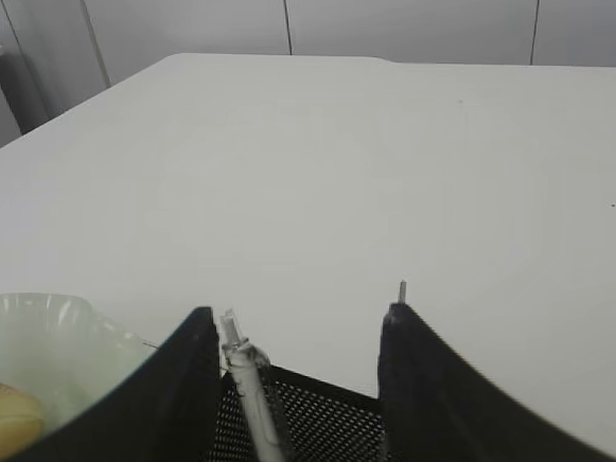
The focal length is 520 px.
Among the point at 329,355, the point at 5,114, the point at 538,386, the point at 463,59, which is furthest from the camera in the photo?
the point at 5,114

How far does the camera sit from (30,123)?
154.9cm

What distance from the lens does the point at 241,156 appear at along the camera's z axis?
0.607 meters

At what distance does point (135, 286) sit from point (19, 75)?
1.288m

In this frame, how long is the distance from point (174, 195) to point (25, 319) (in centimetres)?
23.0

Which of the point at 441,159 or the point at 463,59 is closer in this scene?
the point at 441,159

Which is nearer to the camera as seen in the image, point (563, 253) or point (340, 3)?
point (563, 253)

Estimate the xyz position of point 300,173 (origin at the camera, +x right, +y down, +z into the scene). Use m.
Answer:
(-0.008, -0.062, 0.555)

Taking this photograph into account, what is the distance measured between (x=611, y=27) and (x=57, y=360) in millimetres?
780

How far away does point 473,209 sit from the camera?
0.460 m

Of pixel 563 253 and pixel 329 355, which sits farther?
pixel 563 253

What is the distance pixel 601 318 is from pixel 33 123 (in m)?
1.608

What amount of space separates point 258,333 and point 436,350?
287mm

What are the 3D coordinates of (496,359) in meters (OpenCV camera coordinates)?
(0.116, 0.079, 0.327)

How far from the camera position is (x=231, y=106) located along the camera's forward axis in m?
0.741

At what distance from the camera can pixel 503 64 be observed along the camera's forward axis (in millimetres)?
803

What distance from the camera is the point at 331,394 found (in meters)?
0.199

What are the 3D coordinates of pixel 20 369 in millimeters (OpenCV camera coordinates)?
(-187, 90, 343)

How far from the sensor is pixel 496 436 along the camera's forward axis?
70mm

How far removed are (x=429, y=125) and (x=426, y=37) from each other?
0.293 metres

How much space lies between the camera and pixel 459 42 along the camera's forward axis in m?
0.810

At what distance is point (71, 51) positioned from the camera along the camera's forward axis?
48.66 inches

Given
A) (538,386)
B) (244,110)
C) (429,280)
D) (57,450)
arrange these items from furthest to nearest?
(244,110)
(429,280)
(538,386)
(57,450)
